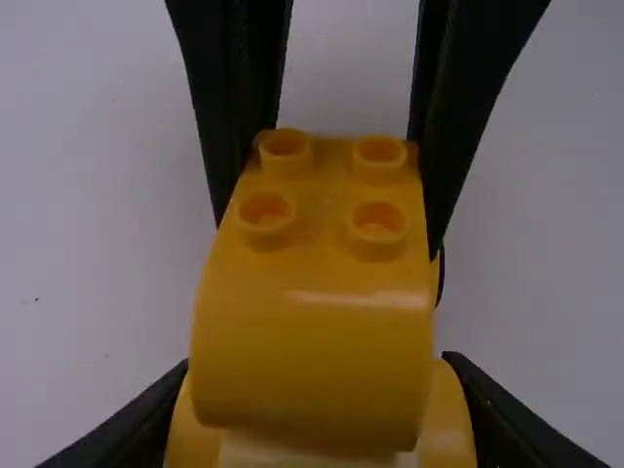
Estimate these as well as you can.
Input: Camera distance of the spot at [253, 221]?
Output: 6.2 centimetres
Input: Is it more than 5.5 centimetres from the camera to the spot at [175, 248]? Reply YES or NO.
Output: YES
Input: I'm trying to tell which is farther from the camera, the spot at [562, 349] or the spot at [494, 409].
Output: the spot at [562, 349]
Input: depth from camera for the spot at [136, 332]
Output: 11.6 centimetres
